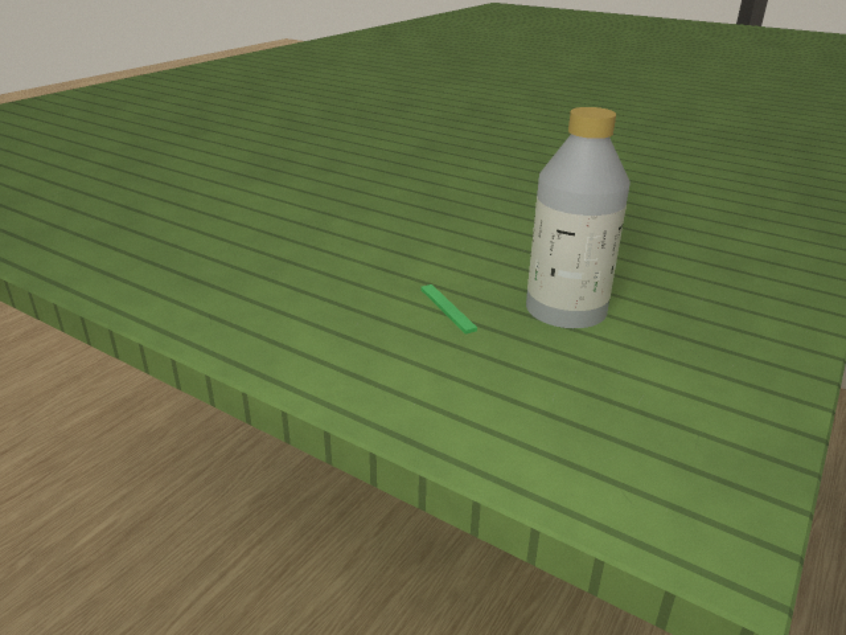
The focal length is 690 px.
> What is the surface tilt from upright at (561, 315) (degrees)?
0
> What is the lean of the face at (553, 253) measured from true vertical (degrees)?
0
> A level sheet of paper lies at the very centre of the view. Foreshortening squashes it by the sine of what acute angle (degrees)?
31
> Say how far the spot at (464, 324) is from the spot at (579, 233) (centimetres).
11
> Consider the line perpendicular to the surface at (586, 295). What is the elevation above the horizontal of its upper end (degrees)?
0
